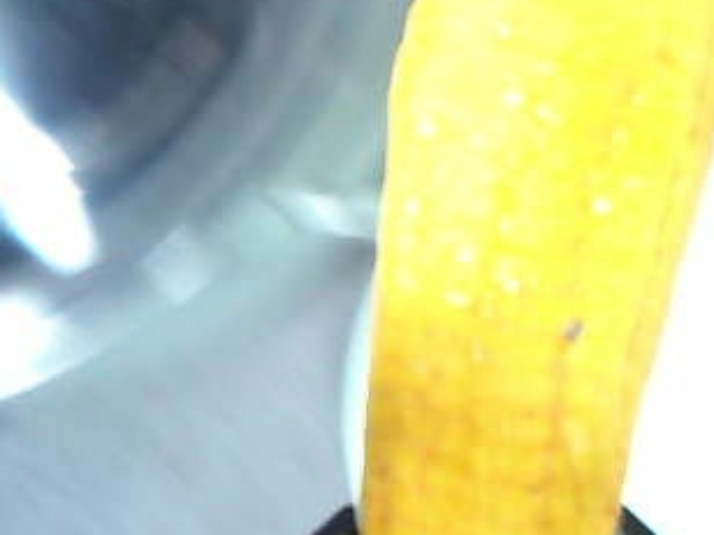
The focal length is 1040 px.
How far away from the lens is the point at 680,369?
1.052 feet

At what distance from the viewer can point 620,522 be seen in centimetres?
12.0

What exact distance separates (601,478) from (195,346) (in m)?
0.249

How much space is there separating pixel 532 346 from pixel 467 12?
0.111 ft

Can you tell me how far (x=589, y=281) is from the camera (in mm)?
102

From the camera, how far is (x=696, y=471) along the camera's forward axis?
0.321 m

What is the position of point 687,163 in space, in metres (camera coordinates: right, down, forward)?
(0.034, -0.011, 0.104)

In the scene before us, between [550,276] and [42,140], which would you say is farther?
[42,140]

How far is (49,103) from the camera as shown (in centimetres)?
32.2

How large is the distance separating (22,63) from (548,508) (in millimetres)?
257

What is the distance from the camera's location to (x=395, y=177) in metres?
0.112

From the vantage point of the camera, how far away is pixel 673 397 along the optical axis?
0.321 meters

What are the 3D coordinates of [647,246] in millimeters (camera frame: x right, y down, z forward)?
(29, -2, 103)

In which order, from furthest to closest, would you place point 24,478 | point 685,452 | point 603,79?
point 24,478 > point 685,452 > point 603,79

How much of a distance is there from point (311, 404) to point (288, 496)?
31mm

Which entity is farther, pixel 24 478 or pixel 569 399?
pixel 24 478

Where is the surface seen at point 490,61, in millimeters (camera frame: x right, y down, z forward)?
(13, -20, 103)

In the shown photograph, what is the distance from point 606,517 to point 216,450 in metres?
0.247

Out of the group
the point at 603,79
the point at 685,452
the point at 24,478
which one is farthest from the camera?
the point at 24,478

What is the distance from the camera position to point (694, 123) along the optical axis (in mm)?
104

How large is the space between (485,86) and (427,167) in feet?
0.033

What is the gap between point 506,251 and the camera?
10.2cm

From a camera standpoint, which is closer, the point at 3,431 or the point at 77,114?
the point at 77,114
